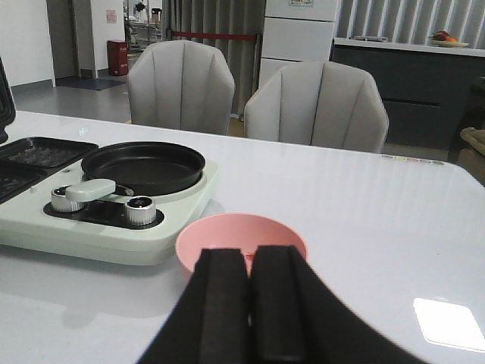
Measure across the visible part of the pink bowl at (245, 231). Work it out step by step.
True size ≈ 12.9 cm
Edge pixels: (176, 248), (299, 235)
Size in the image = √((299 − 176)² + (248 − 235)²) = 124 px
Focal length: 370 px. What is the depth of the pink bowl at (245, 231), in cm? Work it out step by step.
Distance from the camera = focal length × true size ÷ size in the image = 370 × 12.9 ÷ 124 = 38.5 cm
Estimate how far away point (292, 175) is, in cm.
71.1
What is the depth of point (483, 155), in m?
1.400
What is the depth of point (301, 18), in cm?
299.0
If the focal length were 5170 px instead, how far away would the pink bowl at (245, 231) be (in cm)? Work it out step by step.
Distance from the camera = focal length × true size ÷ size in the image = 5170 × 12.9 ÷ 124 = 537.8 cm
